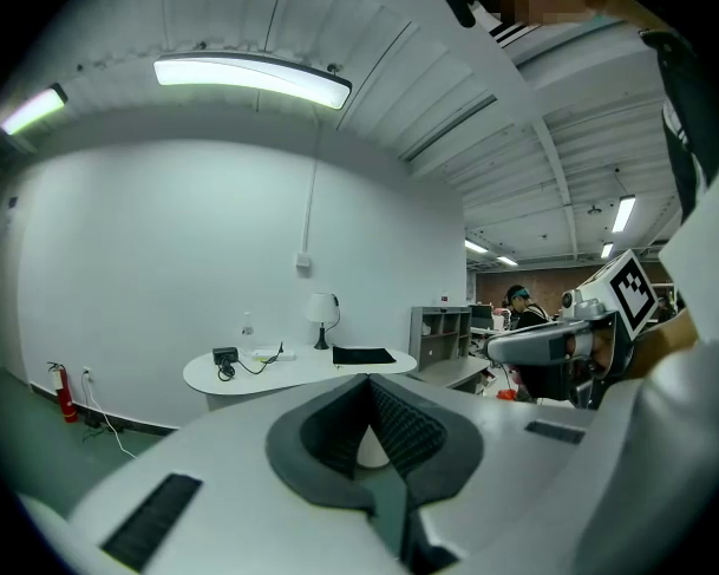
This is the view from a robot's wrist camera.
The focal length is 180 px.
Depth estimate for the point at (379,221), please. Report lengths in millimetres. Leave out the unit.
1468
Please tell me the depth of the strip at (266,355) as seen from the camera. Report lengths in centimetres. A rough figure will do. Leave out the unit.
82
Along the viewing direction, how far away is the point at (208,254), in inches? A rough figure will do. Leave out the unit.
36
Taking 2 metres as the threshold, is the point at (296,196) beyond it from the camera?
No
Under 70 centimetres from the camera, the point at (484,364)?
No
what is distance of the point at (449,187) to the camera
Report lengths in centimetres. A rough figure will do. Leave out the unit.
199
